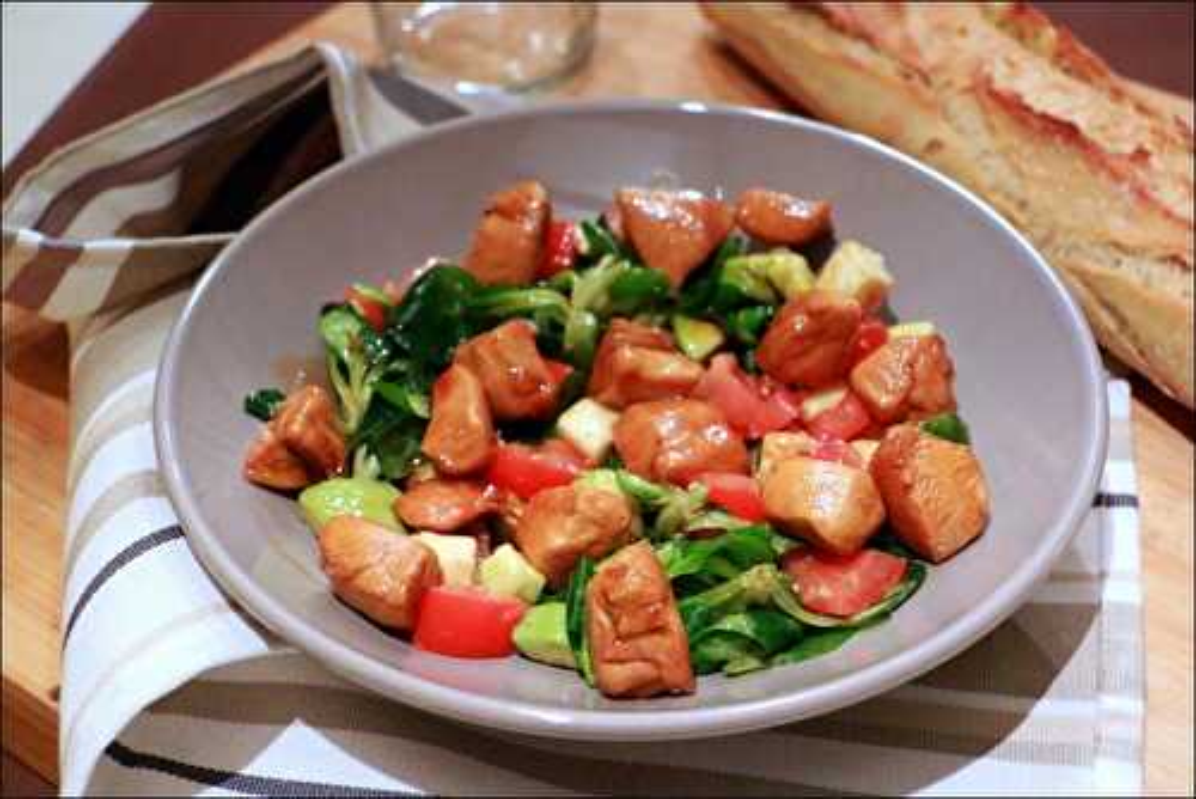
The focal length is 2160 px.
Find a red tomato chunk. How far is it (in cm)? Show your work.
Pixel: (843, 580)
Endpoints: (785, 572), (902, 575)
Apparent size = sqrt((902 - 785)^2 + (575 - 572)^2) = 117 px
Physical size ≈ 3.1 cm
Depth = focal length * physical size / apparent size = 2160 * 3.1 / 117 = 57.2 cm
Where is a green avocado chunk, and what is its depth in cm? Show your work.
Pixel: (350, 501)
Endpoints: (300, 501), (393, 503)
Apparent size = sqrt((393 - 300)^2 + (503 - 501)^2) = 93 px
Physical size ≈ 2.6 cm
Depth = focal length * physical size / apparent size = 2160 * 2.6 / 93 = 60.4 cm
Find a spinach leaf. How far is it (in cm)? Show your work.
Pixel: (871, 611)
Endpoints: (802, 623), (924, 577)
Apparent size = sqrt((924 - 802)^2 + (623 - 577)^2) = 130 px
Physical size ≈ 3.5 cm
Depth = focal length * physical size / apparent size = 2160 * 3.5 / 130 = 58.2 cm
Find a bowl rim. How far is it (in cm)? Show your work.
Pixel: (663, 716)
Endpoints: (168, 493), (1094, 493)
Apparent size = 1094 - 168 = 926 px
Physical size ≈ 22.6 cm
Depth = focal length * physical size / apparent size = 2160 * 22.6 / 926 = 52.7 cm
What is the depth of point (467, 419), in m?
0.610
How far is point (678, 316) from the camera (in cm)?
67.6
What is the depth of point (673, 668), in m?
0.544
